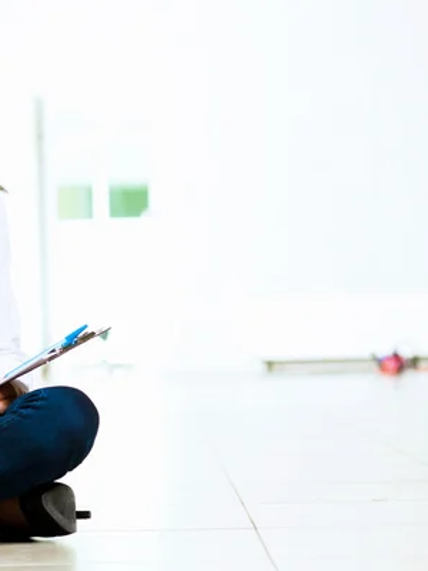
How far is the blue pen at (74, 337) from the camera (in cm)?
258.1
